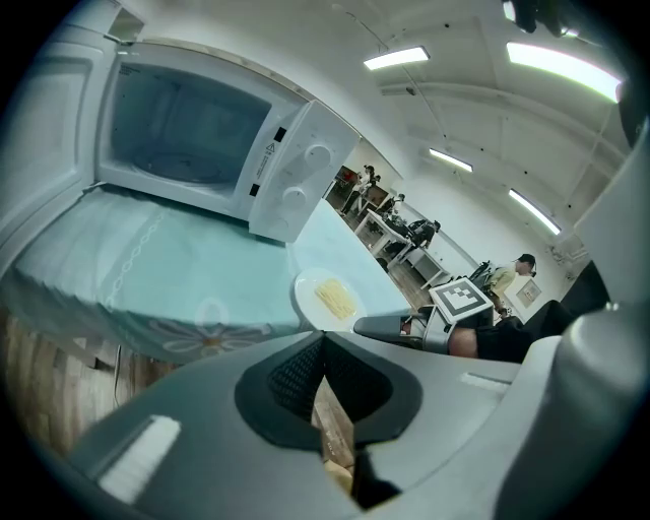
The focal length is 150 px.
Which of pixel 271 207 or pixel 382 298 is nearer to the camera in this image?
pixel 271 207

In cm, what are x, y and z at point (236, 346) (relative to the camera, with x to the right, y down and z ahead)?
(-11.7, 11.9, 16.9)

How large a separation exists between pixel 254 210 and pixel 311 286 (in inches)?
6.52

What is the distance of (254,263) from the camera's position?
0.234m

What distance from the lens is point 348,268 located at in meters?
0.407

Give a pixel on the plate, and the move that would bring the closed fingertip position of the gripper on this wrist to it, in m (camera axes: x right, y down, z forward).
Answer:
[309,296], offset (-0.033, 0.010, 0.133)

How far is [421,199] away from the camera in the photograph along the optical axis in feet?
13.755

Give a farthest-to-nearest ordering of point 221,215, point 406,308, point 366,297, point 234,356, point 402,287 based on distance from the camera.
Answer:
point 402,287 → point 406,308 → point 366,297 → point 221,215 → point 234,356

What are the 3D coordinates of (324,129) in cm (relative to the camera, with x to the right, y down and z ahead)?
(0.0, -18.3, 18.3)

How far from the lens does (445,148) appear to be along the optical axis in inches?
116.07

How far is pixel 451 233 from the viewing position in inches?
139.45

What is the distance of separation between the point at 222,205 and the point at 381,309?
0.398 metres

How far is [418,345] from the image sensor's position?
0.163m

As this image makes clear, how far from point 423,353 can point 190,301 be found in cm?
21.0

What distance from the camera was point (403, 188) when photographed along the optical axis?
4.644 meters

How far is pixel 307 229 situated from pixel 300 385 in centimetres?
41.0

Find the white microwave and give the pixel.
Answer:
[193, 137]

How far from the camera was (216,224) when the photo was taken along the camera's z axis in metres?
0.243

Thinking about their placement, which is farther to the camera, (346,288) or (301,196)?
(346,288)
